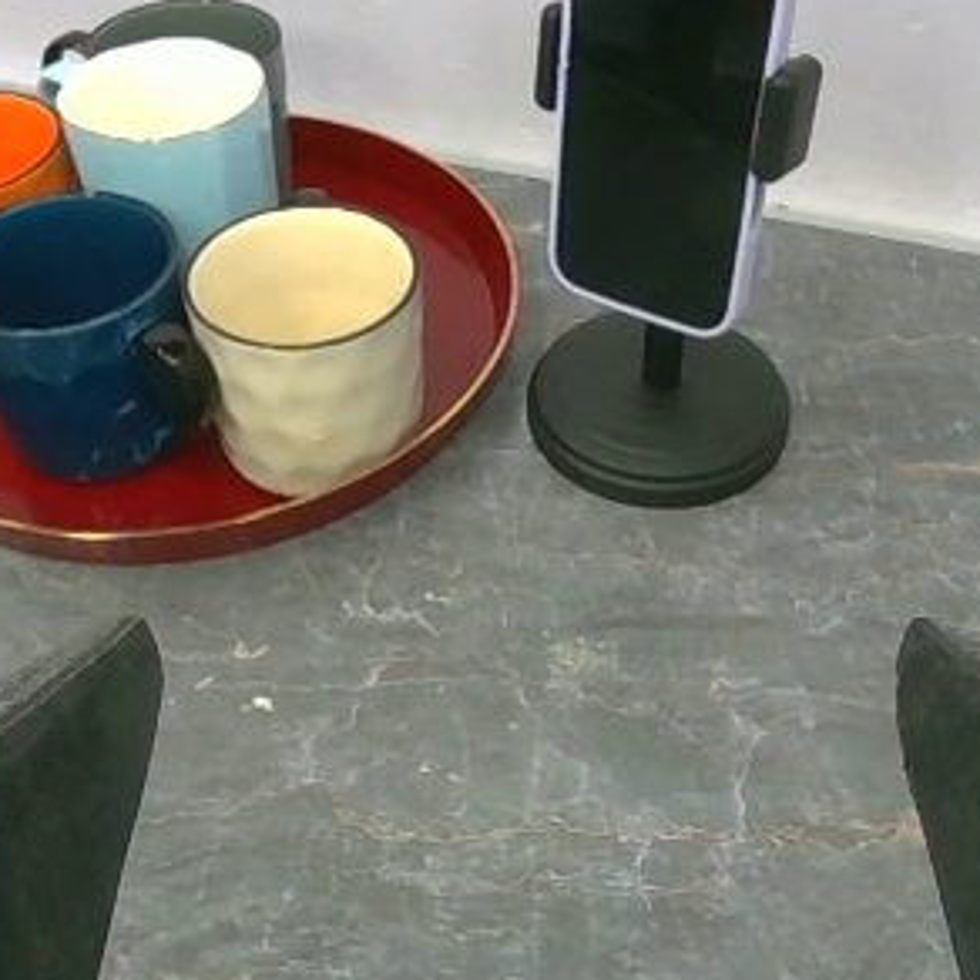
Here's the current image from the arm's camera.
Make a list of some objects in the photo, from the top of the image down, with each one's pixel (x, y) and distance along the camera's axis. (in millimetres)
1. light blue mug: [176, 125]; 514 mm
2. white mug: [307, 320]; 476 mm
3. black phone stand: [629, 411]; 551 mm

